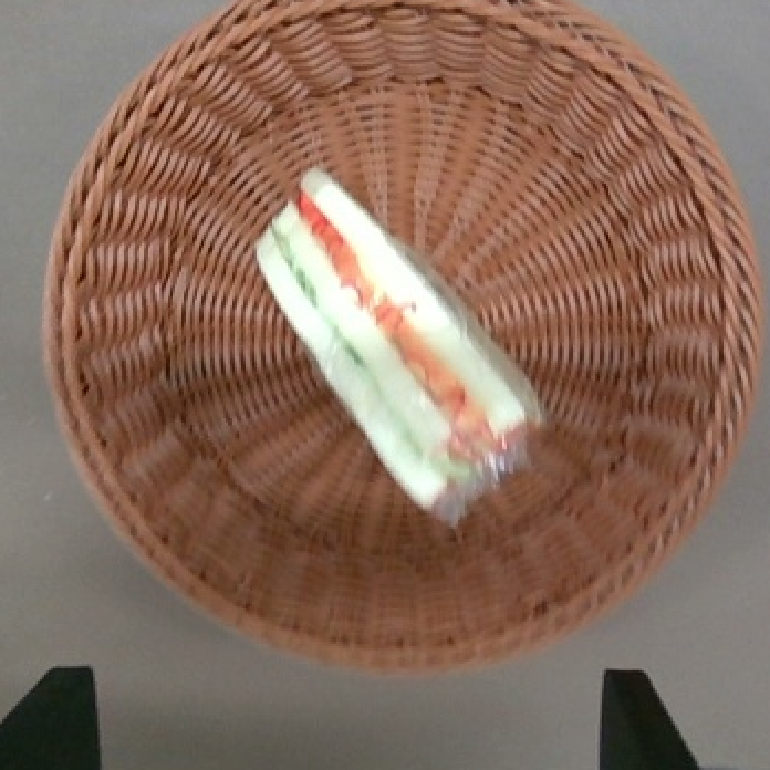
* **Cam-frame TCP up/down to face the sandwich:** up
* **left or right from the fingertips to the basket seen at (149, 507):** left
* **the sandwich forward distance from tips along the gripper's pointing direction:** 15.0 centimetres
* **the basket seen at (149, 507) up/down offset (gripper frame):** 2.7 centimetres down
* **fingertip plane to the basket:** 21.1 centimetres
